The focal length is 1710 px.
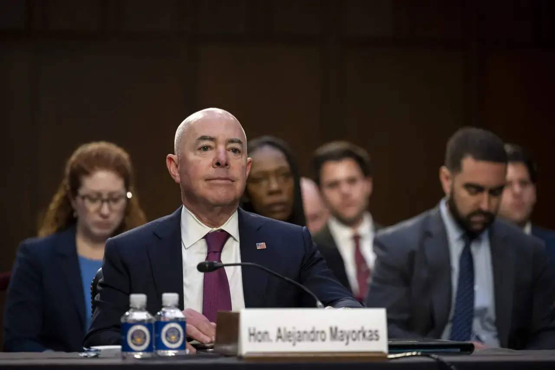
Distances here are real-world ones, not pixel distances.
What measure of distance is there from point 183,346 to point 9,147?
927cm

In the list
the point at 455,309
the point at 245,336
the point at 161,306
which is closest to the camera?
the point at 245,336

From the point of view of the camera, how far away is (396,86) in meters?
14.2

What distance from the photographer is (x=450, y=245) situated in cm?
827

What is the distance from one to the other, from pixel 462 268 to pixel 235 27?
6125mm

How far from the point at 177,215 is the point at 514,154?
5.68 metres

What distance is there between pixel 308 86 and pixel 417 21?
104cm

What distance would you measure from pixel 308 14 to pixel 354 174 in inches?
118

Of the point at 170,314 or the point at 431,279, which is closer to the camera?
the point at 170,314

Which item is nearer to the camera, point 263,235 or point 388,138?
point 263,235

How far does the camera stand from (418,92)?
559 inches

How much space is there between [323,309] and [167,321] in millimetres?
470

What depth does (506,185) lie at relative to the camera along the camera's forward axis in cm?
1101

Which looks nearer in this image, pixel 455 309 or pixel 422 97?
pixel 455 309

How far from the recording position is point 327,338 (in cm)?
396

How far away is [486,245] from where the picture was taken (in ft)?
27.1

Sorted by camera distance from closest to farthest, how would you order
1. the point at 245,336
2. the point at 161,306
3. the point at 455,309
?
the point at 245,336 → the point at 161,306 → the point at 455,309

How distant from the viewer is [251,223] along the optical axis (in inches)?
233

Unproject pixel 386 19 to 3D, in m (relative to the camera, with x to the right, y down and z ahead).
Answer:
(0.89, -1.36, 14.03)

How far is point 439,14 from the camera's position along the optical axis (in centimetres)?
1412

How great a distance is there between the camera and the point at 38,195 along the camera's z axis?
13383mm

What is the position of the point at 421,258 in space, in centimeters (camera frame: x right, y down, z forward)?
(68, 35, 813)

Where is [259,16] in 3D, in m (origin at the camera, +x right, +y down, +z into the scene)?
(-0.15, -1.37, 13.91)
